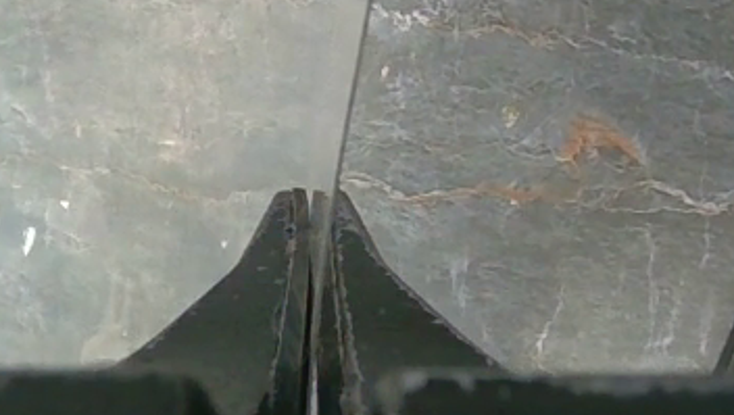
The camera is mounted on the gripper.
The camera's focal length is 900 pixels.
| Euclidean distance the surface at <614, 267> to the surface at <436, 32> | 2.9 in |
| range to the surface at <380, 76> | 9.0 in |
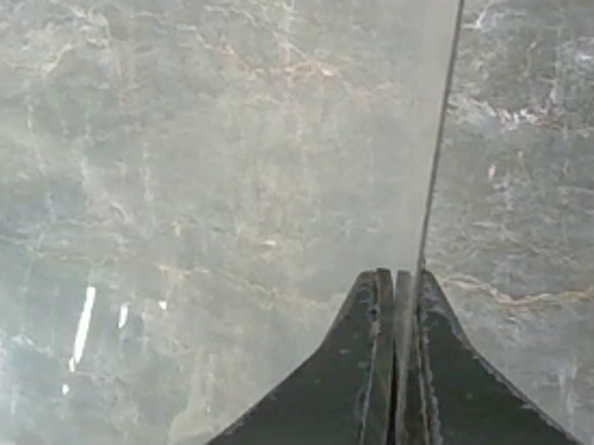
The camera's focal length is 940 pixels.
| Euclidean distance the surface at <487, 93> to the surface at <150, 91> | 3.8 in |
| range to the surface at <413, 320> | 4.6 in |
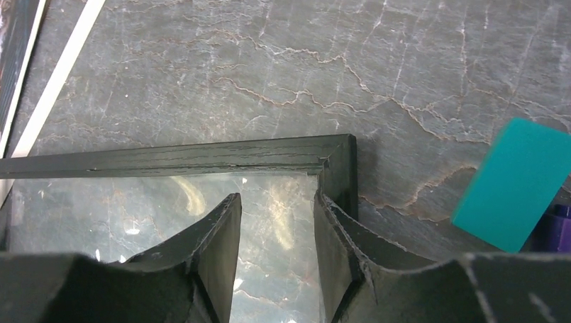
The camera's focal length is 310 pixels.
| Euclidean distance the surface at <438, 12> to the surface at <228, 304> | 6.8 in |
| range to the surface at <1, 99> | 15.1 in |
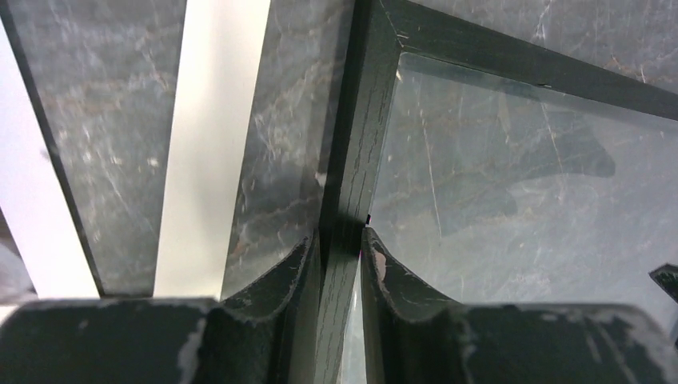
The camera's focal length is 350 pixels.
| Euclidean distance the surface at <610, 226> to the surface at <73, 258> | 12.6 in |
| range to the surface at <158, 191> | 4.8 in |
